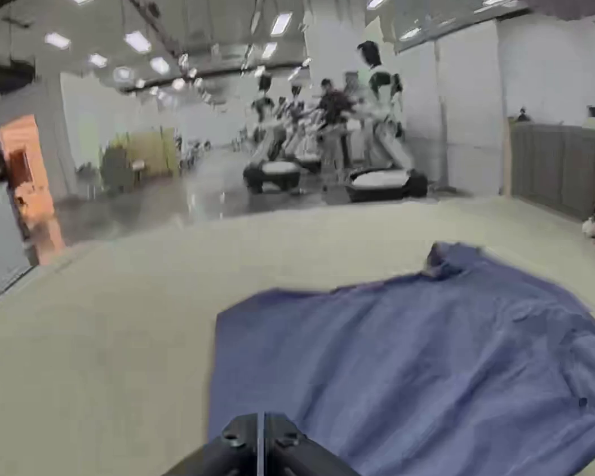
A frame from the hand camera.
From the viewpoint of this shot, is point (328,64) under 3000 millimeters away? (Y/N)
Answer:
N
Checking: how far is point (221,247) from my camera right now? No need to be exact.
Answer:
approximately 88 centimeters
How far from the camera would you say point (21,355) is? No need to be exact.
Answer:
approximately 41 centimeters
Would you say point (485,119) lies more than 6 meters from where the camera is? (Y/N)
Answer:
N
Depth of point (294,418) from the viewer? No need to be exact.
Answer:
approximately 30 centimeters
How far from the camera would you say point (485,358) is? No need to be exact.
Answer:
approximately 36 centimeters
